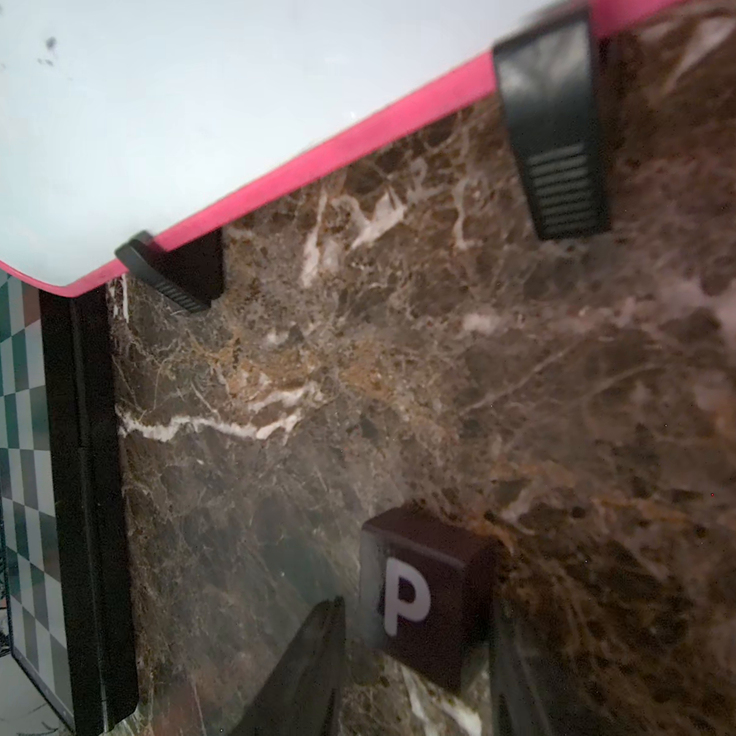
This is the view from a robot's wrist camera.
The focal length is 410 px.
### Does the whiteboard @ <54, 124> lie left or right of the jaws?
Left

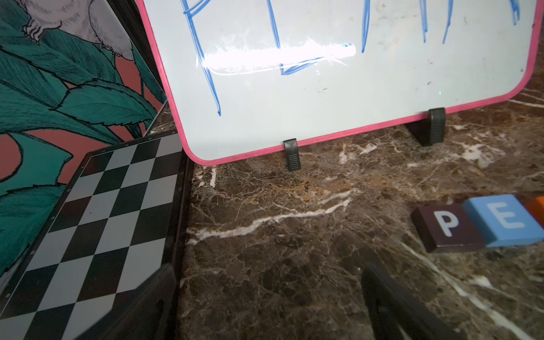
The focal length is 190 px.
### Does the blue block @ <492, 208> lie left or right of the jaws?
Right

